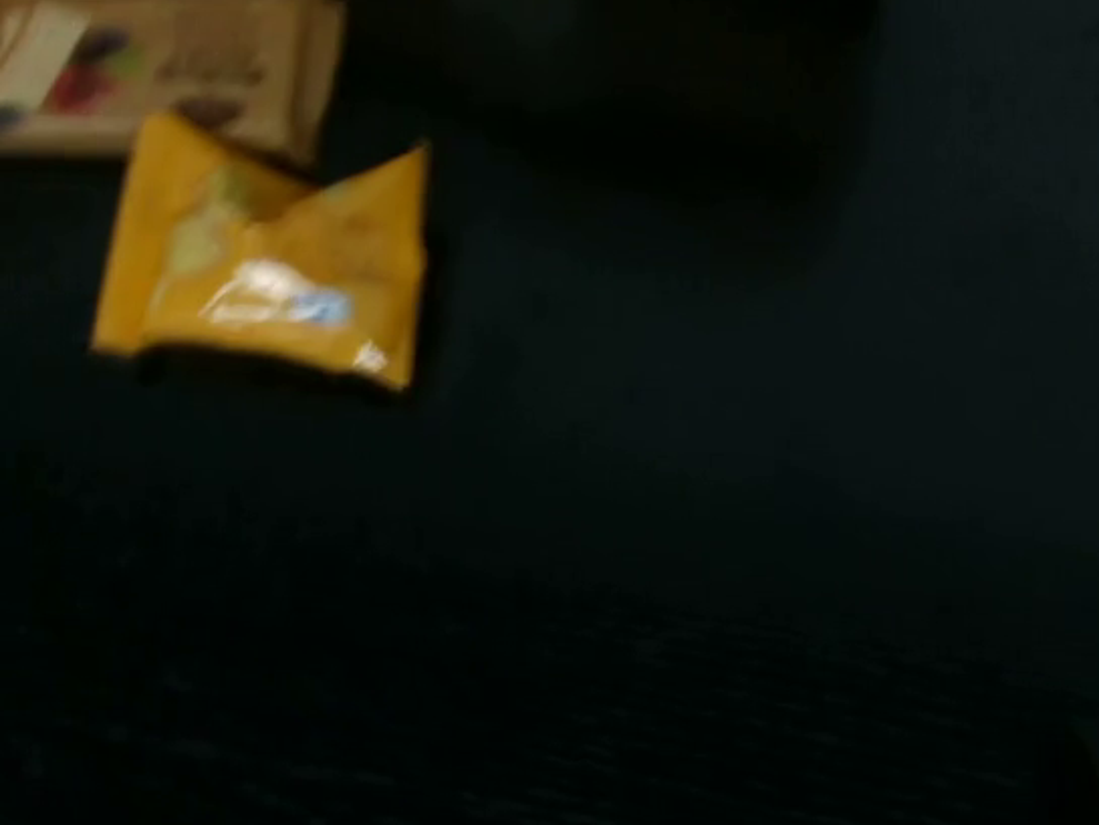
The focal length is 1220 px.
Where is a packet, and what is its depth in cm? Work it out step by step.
Location: (234, 259)
Endpoints: (115, 230), (423, 268)
Span in the image = sqrt((423 - 115)^2 + (268 - 230)^2) = 310 px
True span: about 9.1 cm
Distance = focal length * true span / span in the image = 1220 * 9.1 / 310 = 35.8 cm
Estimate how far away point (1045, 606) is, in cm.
35.5
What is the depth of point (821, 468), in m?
0.365
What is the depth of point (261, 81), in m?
0.387
